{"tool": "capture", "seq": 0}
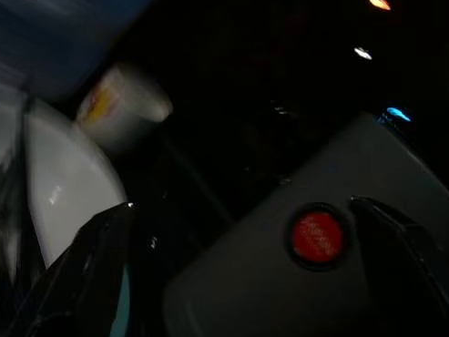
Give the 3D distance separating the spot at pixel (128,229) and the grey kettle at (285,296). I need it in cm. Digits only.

17.6

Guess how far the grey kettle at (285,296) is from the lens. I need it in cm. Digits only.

24.8

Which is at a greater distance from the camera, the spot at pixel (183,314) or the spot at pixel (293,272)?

spot at pixel (183,314)

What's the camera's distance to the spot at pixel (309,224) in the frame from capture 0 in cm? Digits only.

24.5

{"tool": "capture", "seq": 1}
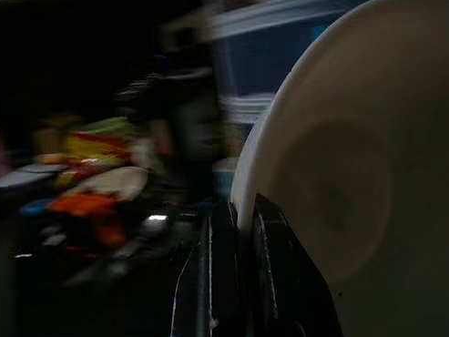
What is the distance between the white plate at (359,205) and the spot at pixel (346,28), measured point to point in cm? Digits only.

8.3

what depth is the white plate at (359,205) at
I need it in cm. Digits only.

16.3

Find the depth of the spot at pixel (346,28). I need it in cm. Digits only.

10.7

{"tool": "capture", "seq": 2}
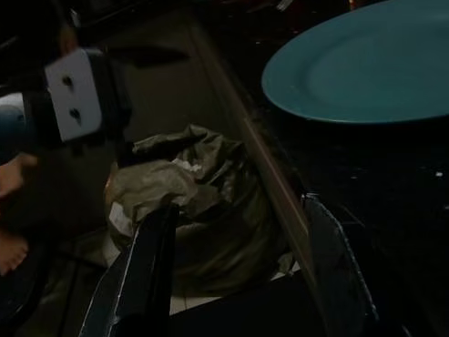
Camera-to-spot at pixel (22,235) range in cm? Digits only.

98.1

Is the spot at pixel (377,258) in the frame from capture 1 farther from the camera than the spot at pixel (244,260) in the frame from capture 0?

no

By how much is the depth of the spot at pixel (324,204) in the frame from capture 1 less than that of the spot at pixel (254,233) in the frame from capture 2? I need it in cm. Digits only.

86.2

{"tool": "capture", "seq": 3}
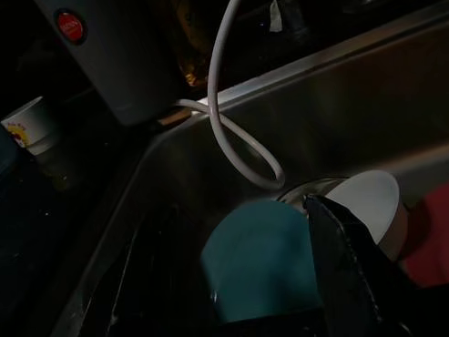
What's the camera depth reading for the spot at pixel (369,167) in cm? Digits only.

54.8

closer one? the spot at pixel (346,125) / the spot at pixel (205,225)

spot at pixel (346,125)

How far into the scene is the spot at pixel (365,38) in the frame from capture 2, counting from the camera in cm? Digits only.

34.4

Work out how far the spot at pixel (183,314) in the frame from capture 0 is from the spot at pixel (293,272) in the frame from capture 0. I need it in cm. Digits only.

9.8

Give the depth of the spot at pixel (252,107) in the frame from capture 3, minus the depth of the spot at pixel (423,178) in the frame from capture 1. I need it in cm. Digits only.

28.2

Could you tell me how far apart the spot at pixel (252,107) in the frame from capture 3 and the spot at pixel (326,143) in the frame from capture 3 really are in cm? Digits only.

10.4

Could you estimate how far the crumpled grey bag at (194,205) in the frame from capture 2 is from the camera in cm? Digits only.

93.4

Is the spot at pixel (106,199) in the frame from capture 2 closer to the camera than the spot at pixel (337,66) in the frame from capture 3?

no

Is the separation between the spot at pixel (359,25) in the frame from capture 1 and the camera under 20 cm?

yes

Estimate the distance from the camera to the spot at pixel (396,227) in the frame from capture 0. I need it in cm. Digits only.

8.8

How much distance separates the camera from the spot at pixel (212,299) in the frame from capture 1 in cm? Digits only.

6.9

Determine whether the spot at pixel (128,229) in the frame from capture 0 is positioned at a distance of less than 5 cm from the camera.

no

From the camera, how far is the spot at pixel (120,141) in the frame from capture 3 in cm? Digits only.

49.6

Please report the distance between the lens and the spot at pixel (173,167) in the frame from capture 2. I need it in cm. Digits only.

99.3

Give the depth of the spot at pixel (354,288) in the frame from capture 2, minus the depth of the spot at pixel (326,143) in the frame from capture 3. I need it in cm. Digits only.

-39.1

